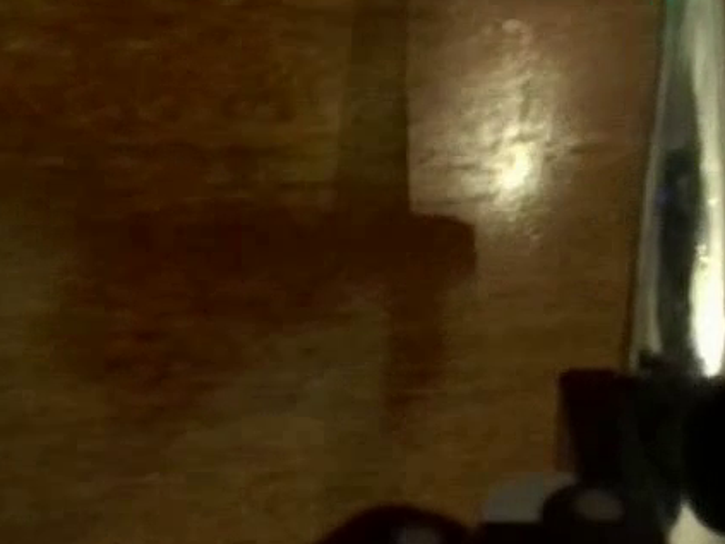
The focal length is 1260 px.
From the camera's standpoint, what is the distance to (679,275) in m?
0.166

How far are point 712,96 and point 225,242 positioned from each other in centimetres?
10.5

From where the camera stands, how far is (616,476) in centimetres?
13.5

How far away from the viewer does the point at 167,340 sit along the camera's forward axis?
242mm

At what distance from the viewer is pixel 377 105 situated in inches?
9.45

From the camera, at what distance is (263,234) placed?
241mm

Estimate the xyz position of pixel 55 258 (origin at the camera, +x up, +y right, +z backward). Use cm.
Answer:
(0.2, -5.6, -23.6)

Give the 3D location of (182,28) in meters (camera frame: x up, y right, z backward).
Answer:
(0.044, -0.032, -0.232)

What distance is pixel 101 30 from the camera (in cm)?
23.0

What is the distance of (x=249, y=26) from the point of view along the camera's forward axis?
9.21 inches

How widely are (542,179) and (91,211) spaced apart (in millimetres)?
86

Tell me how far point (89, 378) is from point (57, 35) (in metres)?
0.063

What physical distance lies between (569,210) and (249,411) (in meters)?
0.074

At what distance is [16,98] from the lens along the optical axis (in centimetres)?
23.0

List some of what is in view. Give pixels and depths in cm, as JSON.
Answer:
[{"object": "metal spoon", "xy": [698, 45], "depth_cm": 16.7}]
